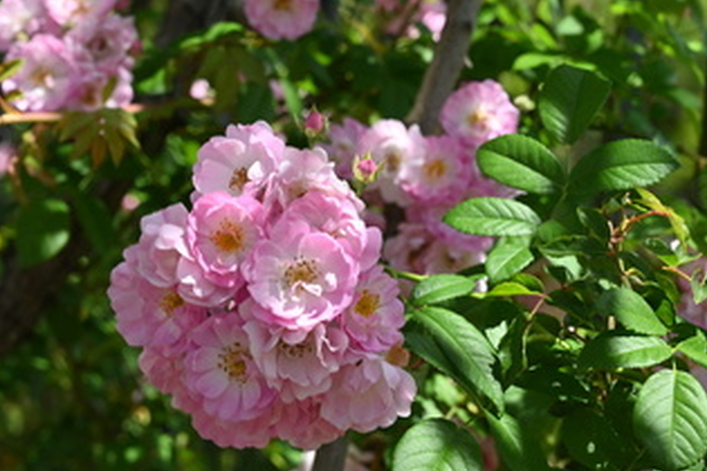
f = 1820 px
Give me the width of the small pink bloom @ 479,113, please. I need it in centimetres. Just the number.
3.8

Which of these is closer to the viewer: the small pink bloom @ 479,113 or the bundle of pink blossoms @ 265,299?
bundle of pink blossoms

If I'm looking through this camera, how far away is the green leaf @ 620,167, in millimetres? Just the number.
731

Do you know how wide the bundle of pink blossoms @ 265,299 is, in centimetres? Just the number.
12.0

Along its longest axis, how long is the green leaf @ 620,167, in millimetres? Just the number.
44

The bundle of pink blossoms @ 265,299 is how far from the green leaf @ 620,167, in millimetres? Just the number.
162

